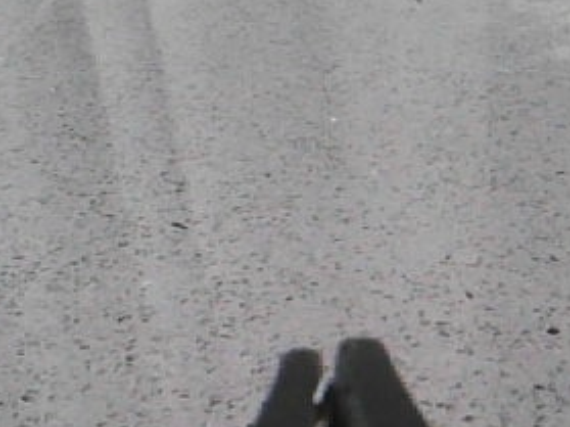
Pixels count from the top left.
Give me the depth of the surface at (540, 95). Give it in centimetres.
approximately 41.5 centimetres
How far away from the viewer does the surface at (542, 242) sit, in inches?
approximately 12.2 inches
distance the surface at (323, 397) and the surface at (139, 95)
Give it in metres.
approximately 0.348 metres
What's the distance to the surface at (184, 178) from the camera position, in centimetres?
approximately 36.2 centimetres
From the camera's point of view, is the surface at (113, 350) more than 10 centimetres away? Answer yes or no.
yes
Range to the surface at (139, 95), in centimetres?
approximately 43.5 centimetres
